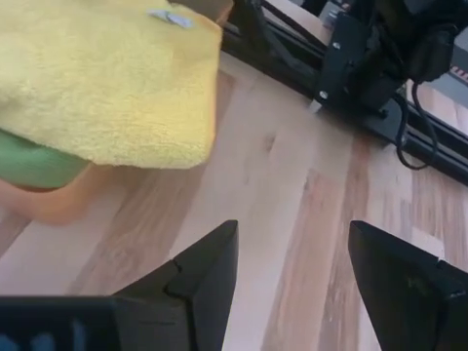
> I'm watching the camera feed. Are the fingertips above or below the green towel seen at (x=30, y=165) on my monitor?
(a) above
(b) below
b
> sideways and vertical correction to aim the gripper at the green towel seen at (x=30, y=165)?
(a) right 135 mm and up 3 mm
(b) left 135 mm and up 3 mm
b
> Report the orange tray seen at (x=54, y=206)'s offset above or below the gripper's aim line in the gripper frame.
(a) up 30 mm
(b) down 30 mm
b
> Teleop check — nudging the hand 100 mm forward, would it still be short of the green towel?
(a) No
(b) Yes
a
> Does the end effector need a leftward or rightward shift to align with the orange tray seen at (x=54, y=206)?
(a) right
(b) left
b
